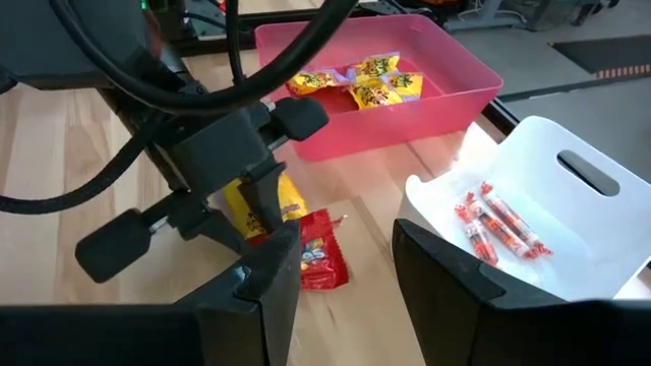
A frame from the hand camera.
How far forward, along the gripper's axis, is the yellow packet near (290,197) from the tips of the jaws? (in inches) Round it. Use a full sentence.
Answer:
The approach-axis offset between the TCP and the yellow packet near (290,197) is 7 in.
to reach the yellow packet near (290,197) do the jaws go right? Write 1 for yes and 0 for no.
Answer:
0
